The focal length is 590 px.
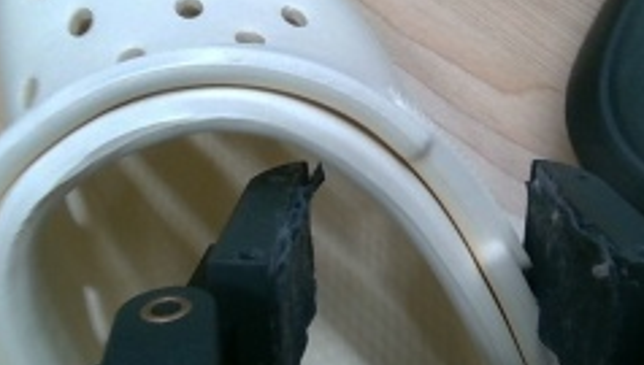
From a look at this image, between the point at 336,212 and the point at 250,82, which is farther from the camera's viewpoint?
the point at 336,212

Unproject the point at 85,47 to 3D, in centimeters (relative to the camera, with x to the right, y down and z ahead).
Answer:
(-4.8, -2.8, 12.5)

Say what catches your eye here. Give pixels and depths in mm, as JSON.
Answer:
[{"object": "cream clog", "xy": [193, 85], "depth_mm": 90}]

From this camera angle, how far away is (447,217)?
0.090m

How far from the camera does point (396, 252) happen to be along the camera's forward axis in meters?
0.173

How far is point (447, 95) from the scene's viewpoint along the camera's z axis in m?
0.193

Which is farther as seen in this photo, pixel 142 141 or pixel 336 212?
pixel 336 212

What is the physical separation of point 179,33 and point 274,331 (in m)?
0.081

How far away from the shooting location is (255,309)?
7.4cm

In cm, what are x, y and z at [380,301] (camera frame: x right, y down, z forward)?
(1.7, 3.4, 16.7)

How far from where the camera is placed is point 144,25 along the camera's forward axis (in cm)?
13.5

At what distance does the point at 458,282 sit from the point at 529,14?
0.146 metres

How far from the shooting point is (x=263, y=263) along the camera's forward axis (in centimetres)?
7.3

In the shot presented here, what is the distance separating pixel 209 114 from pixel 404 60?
12.7 cm

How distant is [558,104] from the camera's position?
0.185 m

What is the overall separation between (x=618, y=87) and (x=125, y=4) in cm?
13.0

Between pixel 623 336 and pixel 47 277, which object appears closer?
pixel 623 336

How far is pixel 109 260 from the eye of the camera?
6.42 inches
